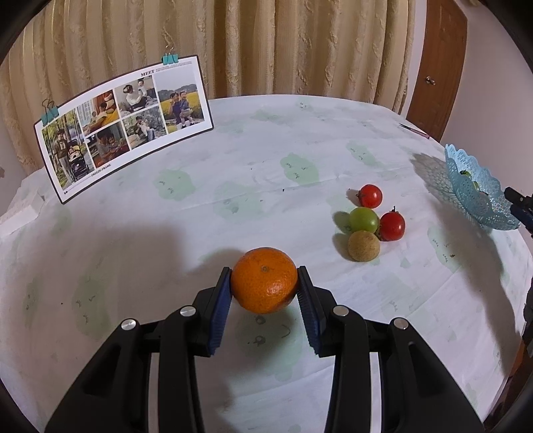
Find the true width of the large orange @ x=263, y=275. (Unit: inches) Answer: 1.4 inches.
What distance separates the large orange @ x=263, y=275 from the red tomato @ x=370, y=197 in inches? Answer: 6.1 inches.
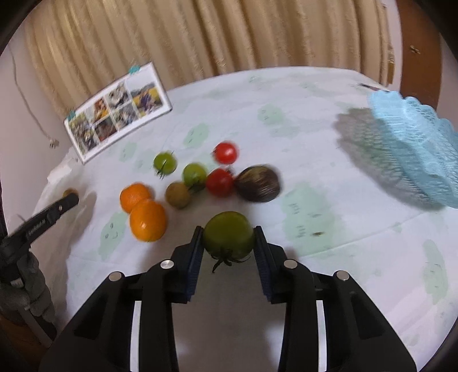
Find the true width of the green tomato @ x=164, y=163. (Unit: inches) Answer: 1.2 inches.
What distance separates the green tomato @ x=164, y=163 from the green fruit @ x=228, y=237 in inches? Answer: 5.6 inches.
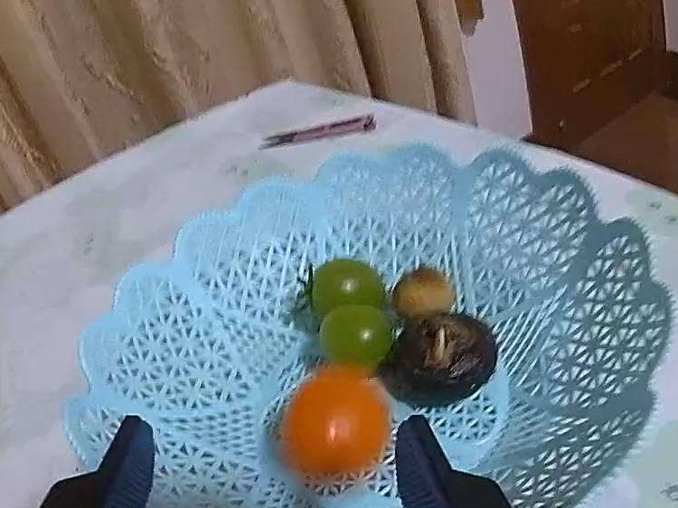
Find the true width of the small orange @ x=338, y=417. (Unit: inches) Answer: 1.4 inches.
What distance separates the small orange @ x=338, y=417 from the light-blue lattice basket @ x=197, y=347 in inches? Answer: 3.6 inches.
